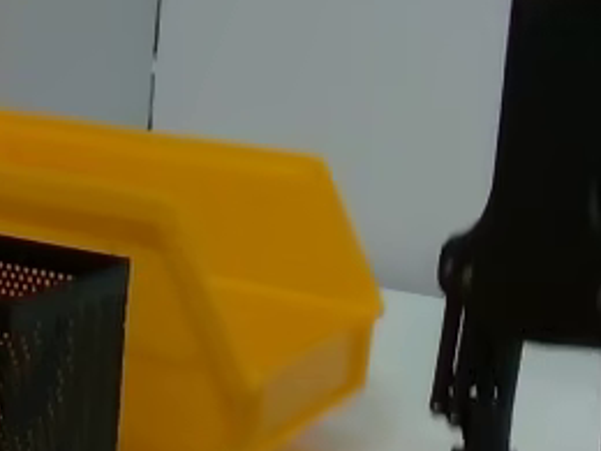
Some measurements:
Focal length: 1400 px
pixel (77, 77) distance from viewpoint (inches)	33.5
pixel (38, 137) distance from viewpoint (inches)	25.3
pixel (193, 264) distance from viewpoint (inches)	18.9
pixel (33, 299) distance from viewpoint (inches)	14.9
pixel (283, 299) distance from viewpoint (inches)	24.0
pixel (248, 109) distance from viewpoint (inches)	36.6
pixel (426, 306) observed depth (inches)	33.9
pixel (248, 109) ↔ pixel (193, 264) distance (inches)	18.0
